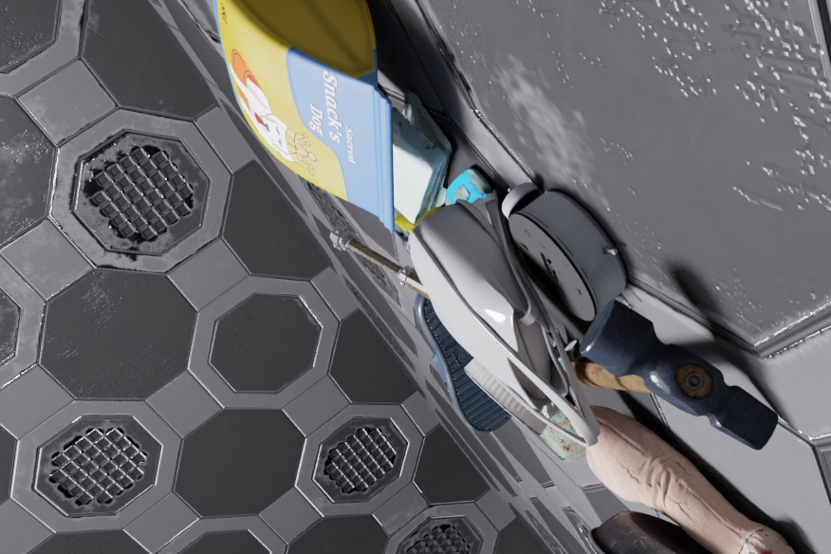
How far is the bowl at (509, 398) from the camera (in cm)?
101.1
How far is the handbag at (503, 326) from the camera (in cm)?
73.3
